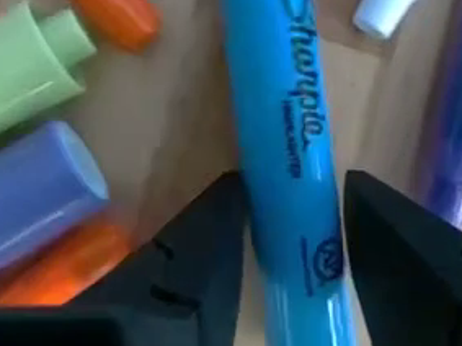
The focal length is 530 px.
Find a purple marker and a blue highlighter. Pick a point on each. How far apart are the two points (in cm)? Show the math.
Purple marker: at (454, 164), depth: about 11.1 cm
Blue highlighter: at (291, 297), depth: about 9.4 cm
Difference across the image: about 4.2 cm
Depth difference = 11.1 - 9.4 = 1.7 cm
Distance = sqrt(difference across the image^2 + depth difference^2) = sqrt(4.2^2 + 1.7^2) = 4.5 cm
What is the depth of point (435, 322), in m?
0.065
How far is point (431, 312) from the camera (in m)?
0.066
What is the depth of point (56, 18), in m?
0.087
